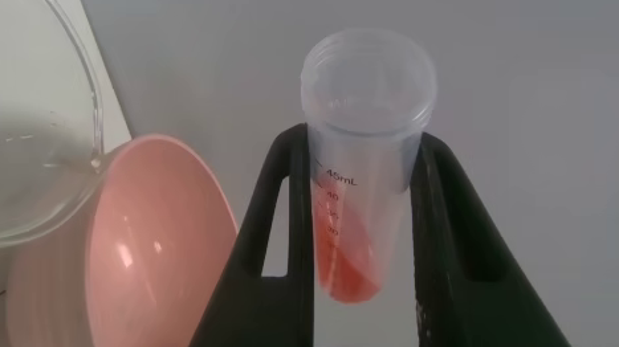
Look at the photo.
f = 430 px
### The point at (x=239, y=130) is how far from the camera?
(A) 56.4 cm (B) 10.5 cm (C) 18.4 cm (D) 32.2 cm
D

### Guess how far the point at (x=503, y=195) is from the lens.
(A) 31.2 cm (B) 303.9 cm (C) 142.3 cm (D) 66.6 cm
A

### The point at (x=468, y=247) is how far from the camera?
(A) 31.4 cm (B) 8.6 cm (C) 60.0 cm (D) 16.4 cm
B

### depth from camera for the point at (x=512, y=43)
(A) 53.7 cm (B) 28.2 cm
B

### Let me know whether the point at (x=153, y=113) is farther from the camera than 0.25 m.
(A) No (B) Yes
B

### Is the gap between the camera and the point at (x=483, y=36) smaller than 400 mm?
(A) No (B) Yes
B

